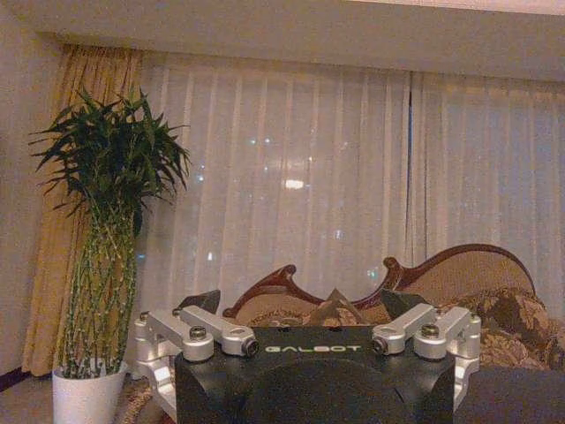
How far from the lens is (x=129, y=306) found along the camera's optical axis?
1894 mm

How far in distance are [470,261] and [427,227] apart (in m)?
0.732

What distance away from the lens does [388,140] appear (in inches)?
104.42

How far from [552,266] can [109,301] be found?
3.080 m

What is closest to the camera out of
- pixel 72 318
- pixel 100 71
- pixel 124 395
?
pixel 72 318

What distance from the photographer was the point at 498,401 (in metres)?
0.515

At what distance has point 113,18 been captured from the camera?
2.119 m

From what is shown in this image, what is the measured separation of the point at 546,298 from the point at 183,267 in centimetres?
269.4

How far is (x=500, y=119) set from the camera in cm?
272.7

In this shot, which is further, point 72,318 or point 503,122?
point 503,122

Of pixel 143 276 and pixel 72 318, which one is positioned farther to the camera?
pixel 143 276

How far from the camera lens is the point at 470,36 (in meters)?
2.039

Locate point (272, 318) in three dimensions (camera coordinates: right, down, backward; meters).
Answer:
(-0.054, 0.485, -1.662)

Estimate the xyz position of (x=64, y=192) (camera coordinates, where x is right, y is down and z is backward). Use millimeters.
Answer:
(-1532, -172, -2415)

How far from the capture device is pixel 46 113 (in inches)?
95.88

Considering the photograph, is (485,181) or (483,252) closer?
(483,252)

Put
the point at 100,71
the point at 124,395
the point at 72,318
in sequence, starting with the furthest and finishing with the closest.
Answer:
the point at 100,71 > the point at 124,395 > the point at 72,318

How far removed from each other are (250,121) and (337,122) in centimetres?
66.7

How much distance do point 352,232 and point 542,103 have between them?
185.7cm

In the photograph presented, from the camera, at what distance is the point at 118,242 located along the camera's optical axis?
184.3 centimetres

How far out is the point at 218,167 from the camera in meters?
2.616

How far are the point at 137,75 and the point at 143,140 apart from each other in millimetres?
1049

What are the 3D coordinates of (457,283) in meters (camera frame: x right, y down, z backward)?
(0.944, 0.365, -1.881)
